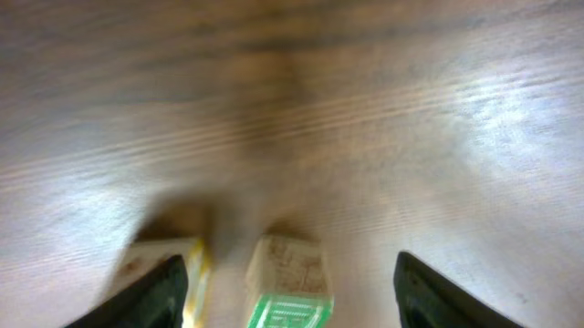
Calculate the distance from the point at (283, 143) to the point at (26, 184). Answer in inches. 3.9 inches.
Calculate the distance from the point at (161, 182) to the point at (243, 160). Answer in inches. 1.3 inches.
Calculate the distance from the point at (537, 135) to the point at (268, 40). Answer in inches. 4.2 inches.
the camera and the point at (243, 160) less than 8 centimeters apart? Nope.
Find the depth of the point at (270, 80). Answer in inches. 3.8 inches.
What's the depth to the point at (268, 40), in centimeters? 8.9 centimeters.
